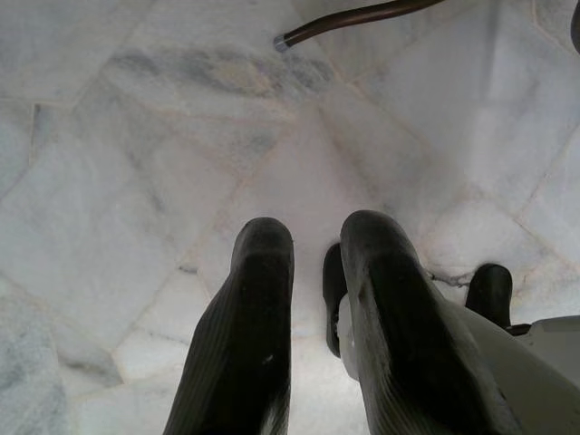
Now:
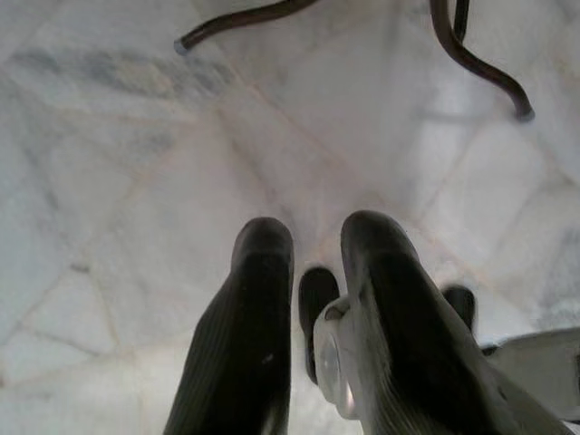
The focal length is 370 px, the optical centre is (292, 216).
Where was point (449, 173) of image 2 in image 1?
[550, 167]
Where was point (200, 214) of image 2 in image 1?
[304, 213]
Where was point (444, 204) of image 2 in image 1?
[545, 198]
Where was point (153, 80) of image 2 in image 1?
[251, 79]
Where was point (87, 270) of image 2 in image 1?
[195, 271]
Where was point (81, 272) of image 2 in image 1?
[188, 273]
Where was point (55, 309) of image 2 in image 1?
[167, 309]
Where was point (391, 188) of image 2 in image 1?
[492, 184]
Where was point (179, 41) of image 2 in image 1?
[280, 40]
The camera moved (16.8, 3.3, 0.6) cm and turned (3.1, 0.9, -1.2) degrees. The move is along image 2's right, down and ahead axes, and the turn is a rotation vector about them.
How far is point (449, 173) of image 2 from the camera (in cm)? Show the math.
In image 1: (550, 167)
Lens distortion: small
With the camera's turn undone = (550, 167) rotated by (-3.1, -0.9, 1.2) degrees = (541, 193)
Parallax in x = 541 - 449 = 92 px
Pixels from centre = 541 - 292 = 249 px
Depth = (focal length * move right - pixels from centre * move ahead) / parallax = (370 * 16.8 - 249 * 0.6) / 92 = (6216 - 149.4) / 92 = 6066.6 / 92 = 65.9 cm
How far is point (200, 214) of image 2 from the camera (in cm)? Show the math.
In image 1: (304, 213)
Lens distortion: small
With the camera's turn undone = (304, 213) rotated by (-3.1, -0.9, 1.2) degrees = (298, 233)
Parallax in x = 298 - 200 = 98 px
Pixels from centre = 298 - 292 = 6 px
Depth = (focal length * move right - pixels from centre * move ahead) / parallax = (370 * 16.8 - 6 * 0.6) / 98 = (6216 - 3.6) / 98 = 6212.4 / 98 = 63.4 cm
